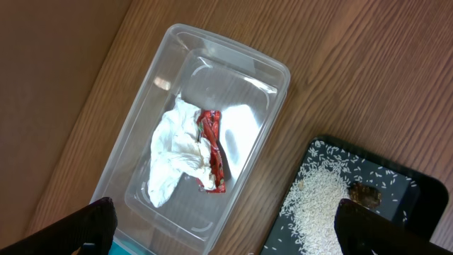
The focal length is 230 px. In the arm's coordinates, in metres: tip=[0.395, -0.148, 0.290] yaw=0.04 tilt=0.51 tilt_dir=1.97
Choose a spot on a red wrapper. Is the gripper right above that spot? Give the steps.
Red wrapper: pixel (208, 121)
Where the gripper would land: (259, 155)
Gap right in the picture ≈ -0.084 m
Gap up in the picture ≈ 0.056 m
Picture right, in the arm's axes = (cos(yaw), sin(yaw)) = (cos(0.04), sin(0.04)) = (0.999, 0.040)
Picture up, in the arm's axes = (-sin(yaw), cos(yaw)) = (-0.040, 0.999)
Move = gap right × picture right + gap up × picture up = -0.084 × (0.999, 0.040) + 0.056 × (-0.040, 0.999) = (-0.086, 0.053) m
Target = tip + move = (0.395, -0.148) + (-0.086, 0.053) = (0.309, -0.095) m
Distance to move = √((-0.086)² + 0.053²) = 0.101 m
Lined up (within 0.02 m)? 0.101 ≥ 0.02, so no
